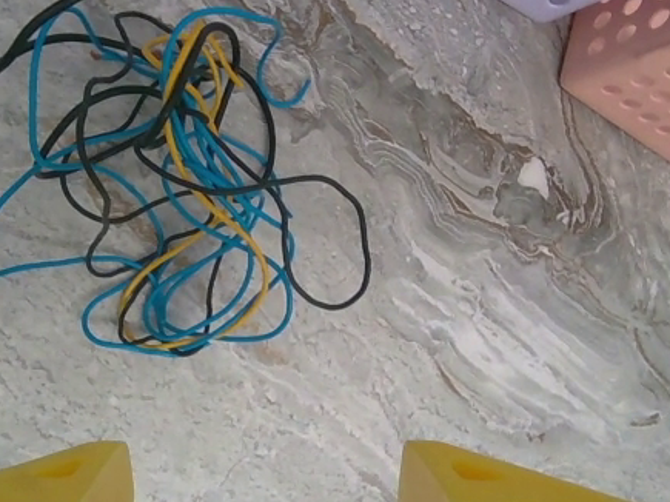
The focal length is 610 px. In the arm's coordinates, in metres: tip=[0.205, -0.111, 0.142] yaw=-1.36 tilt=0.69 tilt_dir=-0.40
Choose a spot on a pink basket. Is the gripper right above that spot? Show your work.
Pink basket: at (652, 60)
Spot straight below the gripper: (106, 383)
Gap right in the image ≈ 0.219 m
Gap up in the image ≈ 0.132 m
Image right, in the arm's axes = (cos(yaw), sin(yaw)) = (cos(-1.36), sin(-1.36)) = (0.209, -0.978)
Image up, in the arm's axes = (-sin(yaw), cos(yaw)) = (0.978, 0.209)
Move = gap right × image right + gap up × image up = 0.219 × (0.209, -0.978) + 0.132 × (0.978, 0.209) = (0.175, -0.187) m
Target = tip + move = (0.205, -0.111) + (0.175, -0.187) = (0.380, -0.298) m
Length of the move = √(0.175² + (-0.187)²) = 0.256 m
Lined up (within 0.02 m)? 0.256 ≥ 0.02, so no
